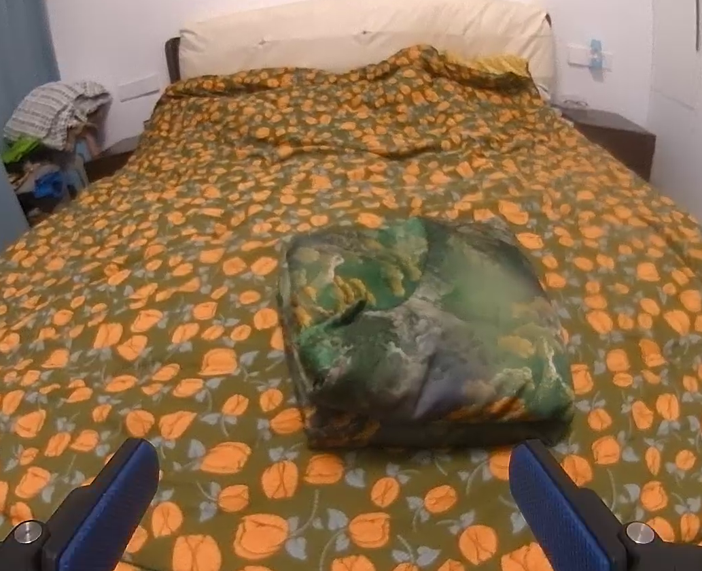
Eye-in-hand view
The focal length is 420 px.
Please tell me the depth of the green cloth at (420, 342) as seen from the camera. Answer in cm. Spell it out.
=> thirty-five centimetres
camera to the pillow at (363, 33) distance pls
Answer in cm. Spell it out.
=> one hundred fifty-one centimetres
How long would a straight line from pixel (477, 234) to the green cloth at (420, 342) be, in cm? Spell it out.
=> twenty-three centimetres
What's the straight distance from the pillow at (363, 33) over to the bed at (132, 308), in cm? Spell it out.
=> one hundred forty-six centimetres
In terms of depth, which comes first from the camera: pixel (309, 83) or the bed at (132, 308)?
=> the bed at (132, 308)
